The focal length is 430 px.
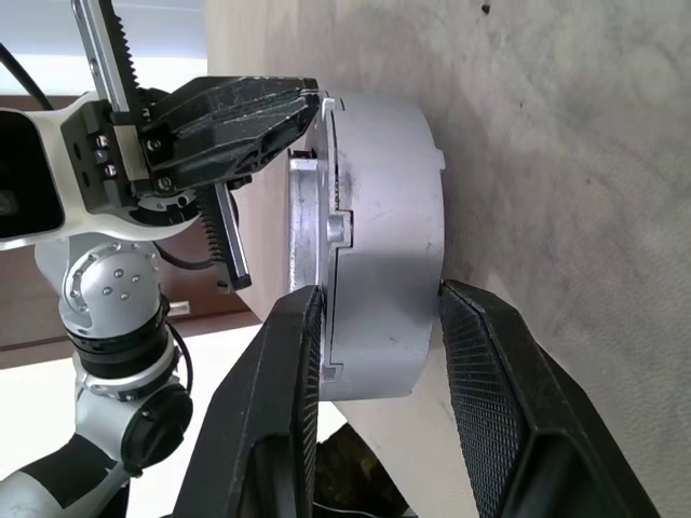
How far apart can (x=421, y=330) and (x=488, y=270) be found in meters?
0.029

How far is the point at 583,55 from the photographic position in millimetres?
81

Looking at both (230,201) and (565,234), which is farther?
(230,201)

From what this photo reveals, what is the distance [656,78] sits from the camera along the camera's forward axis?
0.071 m

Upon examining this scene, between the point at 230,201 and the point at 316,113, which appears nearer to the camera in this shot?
the point at 316,113

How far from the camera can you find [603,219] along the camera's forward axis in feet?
0.269

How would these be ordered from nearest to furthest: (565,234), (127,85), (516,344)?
(516,344) < (565,234) < (127,85)

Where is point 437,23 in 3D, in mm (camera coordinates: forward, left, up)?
(119, -28, 67)

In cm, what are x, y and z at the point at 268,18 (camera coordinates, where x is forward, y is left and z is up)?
(26.7, 4.4, 15.3)

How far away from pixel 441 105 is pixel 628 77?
0.176ft

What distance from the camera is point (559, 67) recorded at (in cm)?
8.6

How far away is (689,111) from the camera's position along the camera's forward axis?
6.7 cm

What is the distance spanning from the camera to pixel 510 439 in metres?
0.062

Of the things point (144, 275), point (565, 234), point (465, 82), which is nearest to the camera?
point (565, 234)

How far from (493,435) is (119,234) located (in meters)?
0.162

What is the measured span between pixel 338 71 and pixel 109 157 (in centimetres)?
9.9

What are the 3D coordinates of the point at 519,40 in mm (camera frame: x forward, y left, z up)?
(94, -41, 49)

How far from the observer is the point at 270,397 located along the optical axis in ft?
0.204

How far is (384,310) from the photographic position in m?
0.096

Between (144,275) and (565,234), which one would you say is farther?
(144,275)

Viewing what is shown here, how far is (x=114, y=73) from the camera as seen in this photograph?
0.135 metres

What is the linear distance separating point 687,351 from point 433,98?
3.46 inches

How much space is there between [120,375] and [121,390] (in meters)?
0.012
